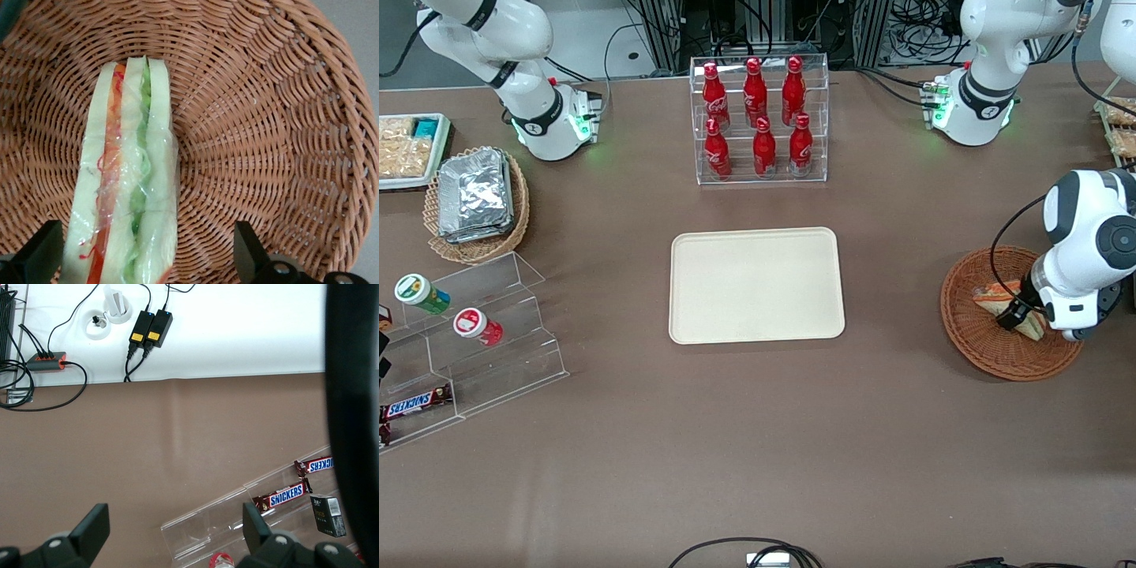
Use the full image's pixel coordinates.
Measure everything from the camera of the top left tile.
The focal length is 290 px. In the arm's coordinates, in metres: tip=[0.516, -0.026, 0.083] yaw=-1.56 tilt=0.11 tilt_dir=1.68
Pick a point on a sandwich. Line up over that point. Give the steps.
Sandwich: pixel (127, 196)
Going straight down, the gripper lands at: (150, 225)
Error right in the picture ≈ -0.009 m
Error up in the picture ≈ 0.024 m
Picture right, in the arm's axes = (cos(yaw), sin(yaw)) = (cos(-1.56), sin(-1.56)) = (0.011, -1.000)
Picture up, in the arm's axes = (-sin(yaw), cos(yaw)) = (1.000, 0.011)
Move = error right · picture right + error up · picture up = -0.009 · (0.011, -1.000) + 0.024 · (1.000, 0.011) = (0.024, 0.009) m
Target = tip + move = (0.516, -0.026) + (0.024, 0.009) = (0.540, -0.017) m
Distance to move = √(0.024² + 0.009²) = 0.026 m
Already lined up (within 0.02 m)? 0.026 ≥ 0.02, so no
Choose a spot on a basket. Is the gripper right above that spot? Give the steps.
Basket: pixel (283, 97)
Going straight down, the gripper lands at: (150, 225)
Error right in the picture ≈ 0.086 m
Error up in the picture ≈ 0.067 m
Picture right, in the arm's axes = (cos(yaw), sin(yaw)) = (cos(-1.56), sin(-1.56)) = (0.011, -1.000)
Picture up, in the arm's axes = (-sin(yaw), cos(yaw)) = (1.000, 0.011)
Move = error right · picture right + error up · picture up = 0.086 · (0.011, -1.000) + 0.067 · (1.000, 0.011) = (0.068, -0.085) m
Target = tip + move = (0.516, -0.026) + (0.068, -0.085) = (0.584, -0.111) m
Distance to move = √(0.068² + (-0.085)²) = 0.109 m
Lined up (within 0.02 m)? 0.109 ≥ 0.02, so no
